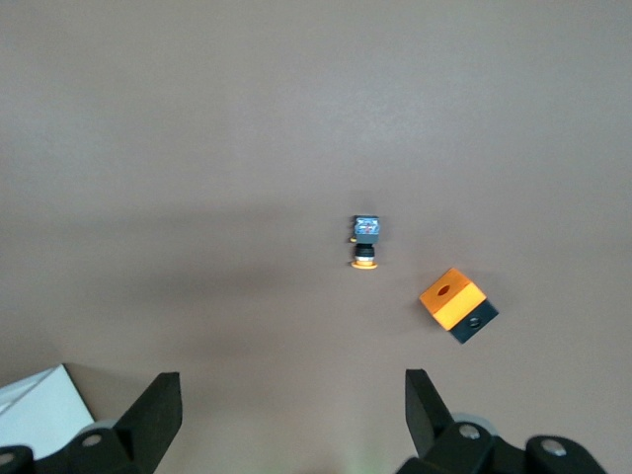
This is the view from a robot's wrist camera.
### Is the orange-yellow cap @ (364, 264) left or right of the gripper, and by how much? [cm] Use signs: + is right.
8.3

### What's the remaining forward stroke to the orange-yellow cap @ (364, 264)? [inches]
15.8

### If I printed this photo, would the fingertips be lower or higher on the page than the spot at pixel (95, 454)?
higher

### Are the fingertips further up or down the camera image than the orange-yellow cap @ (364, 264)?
down

